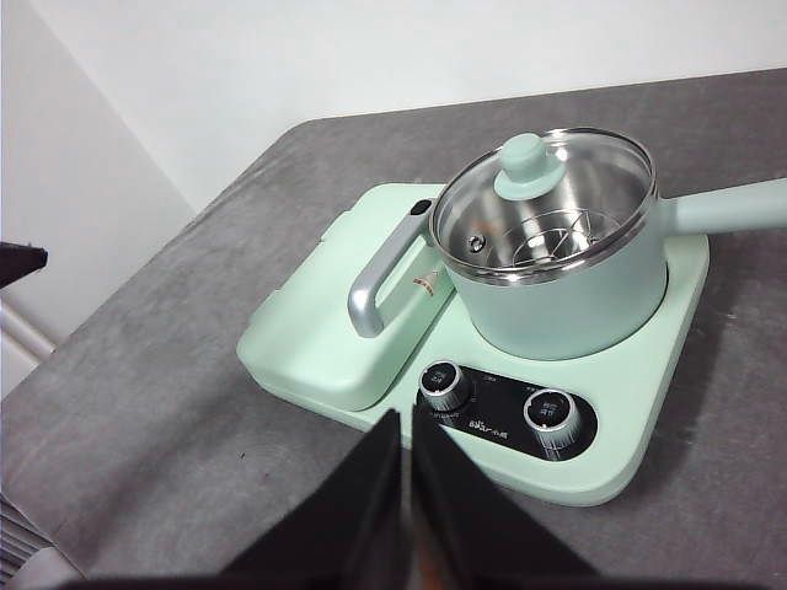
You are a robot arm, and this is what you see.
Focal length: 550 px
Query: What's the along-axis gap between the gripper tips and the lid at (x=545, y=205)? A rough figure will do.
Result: Estimated 28 centimetres.
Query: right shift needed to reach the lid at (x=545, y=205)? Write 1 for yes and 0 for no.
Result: 1
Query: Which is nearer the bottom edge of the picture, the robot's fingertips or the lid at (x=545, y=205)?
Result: The robot's fingertips are nearer the bottom of the picture than the lid at (x=545, y=205).
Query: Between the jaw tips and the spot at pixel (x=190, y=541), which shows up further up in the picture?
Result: In the picture, the jaw tips appear further up.
